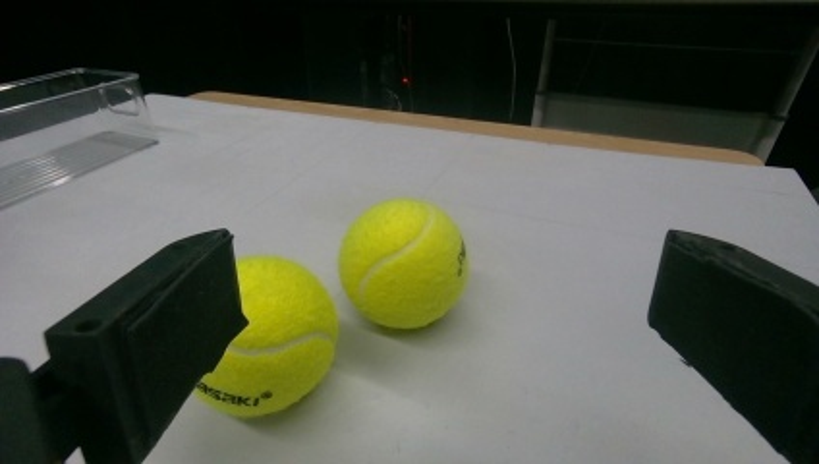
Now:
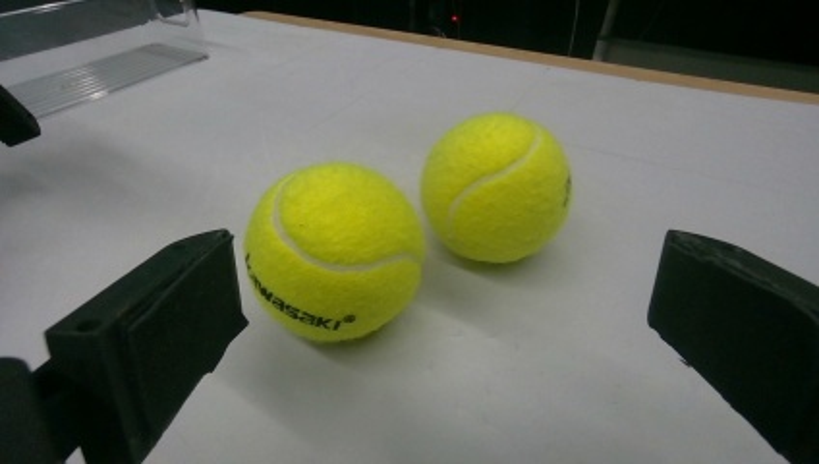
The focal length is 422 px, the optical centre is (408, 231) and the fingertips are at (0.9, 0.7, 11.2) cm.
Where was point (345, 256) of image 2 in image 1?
[257, 341]
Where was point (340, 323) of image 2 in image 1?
[259, 400]
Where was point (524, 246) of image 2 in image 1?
[427, 313]
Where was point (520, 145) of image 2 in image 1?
[414, 229]
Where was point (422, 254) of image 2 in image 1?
[335, 329]
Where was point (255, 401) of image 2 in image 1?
out of view
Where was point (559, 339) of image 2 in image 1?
[463, 394]
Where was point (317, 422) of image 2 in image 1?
out of view
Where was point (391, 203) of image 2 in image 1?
[300, 290]
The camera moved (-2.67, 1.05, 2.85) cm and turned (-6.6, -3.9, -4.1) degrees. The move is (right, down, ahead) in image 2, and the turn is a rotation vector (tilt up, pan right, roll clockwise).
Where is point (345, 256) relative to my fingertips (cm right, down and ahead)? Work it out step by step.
Same point in image 1: (257, 341)
Lens distortion: small
With the camera's turn undone = (257, 341) rotated by (6.6, 3.9, 4.1) degrees = (286, 279)
Disparity in x = 286 − 345 = -59 px
Pixels from centre = 286 − 408 = -122 px
Depth = (focal length × move right − pixels from centre × move ahead) / disparity = (422 × (-2.67) − (-122) × 2.85) / (-59) = (-1126.74 − (-347.7)) / (-59) = -779.04 / (-59) = 13.2 cm
Right of the camera = (x − centre x) × depth / focal length = (345 − 408) × 13.2 / 422 = -2.0 cm
Down from the camera = (y − centre y) × depth / focal length = (256 − 231) × 13.2 / 422 = 0.8 cm
Offset = (right, down, depth) − fingertips = (-2.0, 0.8, 13.2) − (0.9, 0.7, 11.2) = (-2.9, 0.1, 2.0) cm
Between the fingers? no
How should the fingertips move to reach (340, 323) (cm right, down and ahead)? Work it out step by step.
Same point in image 1: (259, 400)
Lens distortion: small
With the camera's turn undone = (259, 400) rotated by (6.6, 3.9, 4.1) degrees = (286, 334)
Disparity in x = 286 − 340 = -54 px
Pixels from centre = 286 − 408 = -122 px
Depth = (focal length × move right − pixels from centre × move ahead) / disparity = (422 × (-2.67) − (-122) × 2.85) / (-54) = (-1126.74 − (-347.7)) / (-54) = -779.04 / (-54) = 14.4 cm
Right of the camera = (x − centre x) × depth / focal length = (340 − 408) × 14.4 / 422 = -2.3 cm
Down from the camera = (y − centre y) × depth / focal length = (323 − 231) × 14.4 / 422 = 3.1 cm
Offset = (right, down, depth) − fingertips = (-2.3, 3.1, 14.4) − (0.9, 0.7, 11.2) = (-3.2, 2.4, 3.2) cm
Between the fingers? no
